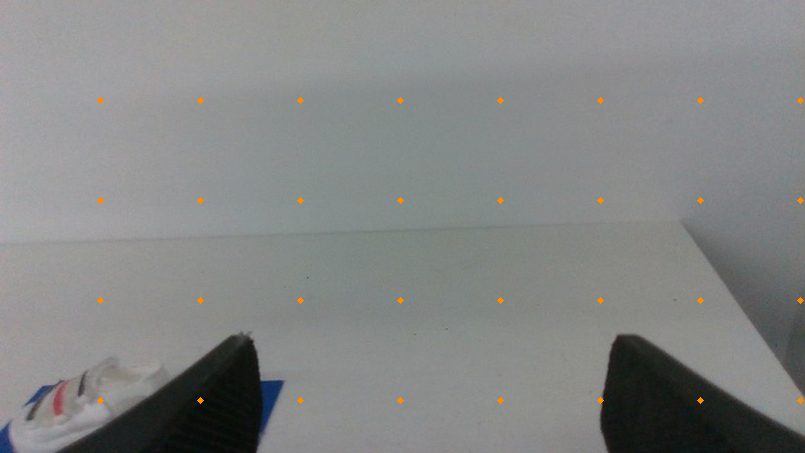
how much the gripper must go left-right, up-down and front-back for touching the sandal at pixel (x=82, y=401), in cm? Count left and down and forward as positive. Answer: [21.3, 16.2, 20.6]
